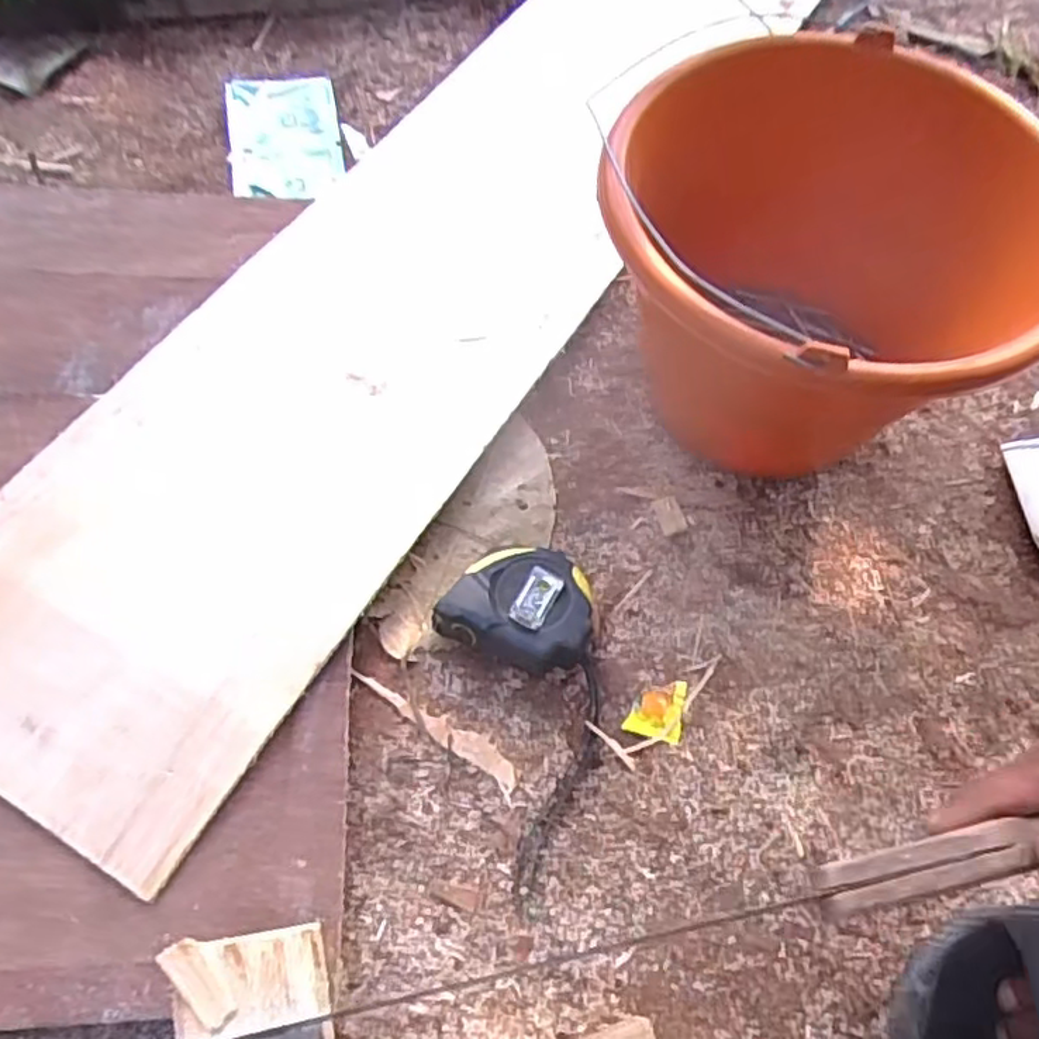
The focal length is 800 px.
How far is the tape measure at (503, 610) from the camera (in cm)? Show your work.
Opposite edges: (432, 611), (593, 611)
Actual span ≈ 9.0 cm
Span in the image = 593 - 432 = 161 px
Distance = focal length × actual span / span in the image = 800 × 9.0 / 161 = 44.7 cm
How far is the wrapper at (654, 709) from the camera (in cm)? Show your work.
Opposite edges: (621, 724), (683, 724)
Actual span ≈ 3.4 cm
Span in the image = 683 - 621 = 62 px
Distance = focal length × actual span / span in the image = 800 × 3.4 / 62 = 43.9 cm
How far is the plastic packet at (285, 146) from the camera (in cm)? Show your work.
Opposite edges: (285, 78), (285, 200)
Actual span ≈ 9.4 cm
Span in the image = 200 - 78 = 122 px
Distance = focal length × actual span / span in the image = 800 × 9.4 / 122 = 61.6 cm
